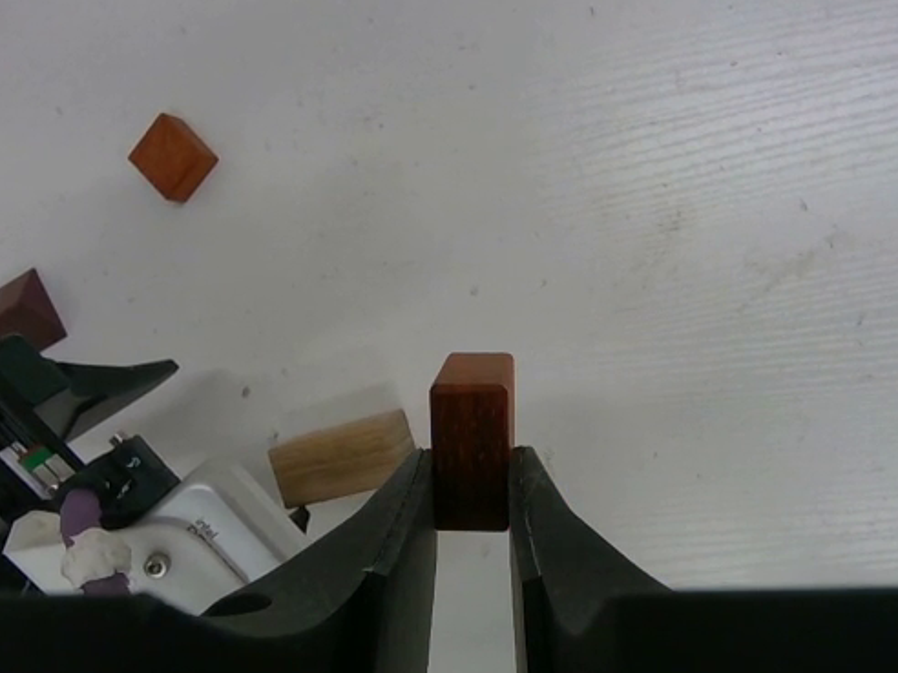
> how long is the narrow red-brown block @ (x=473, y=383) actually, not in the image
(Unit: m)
Estimated 0.036m.
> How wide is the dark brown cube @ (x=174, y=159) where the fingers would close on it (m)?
I'd put it at 0.033m.
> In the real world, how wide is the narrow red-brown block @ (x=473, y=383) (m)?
It measures about 0.015m.
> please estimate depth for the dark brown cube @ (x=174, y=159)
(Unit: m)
Its depth is about 0.340m.
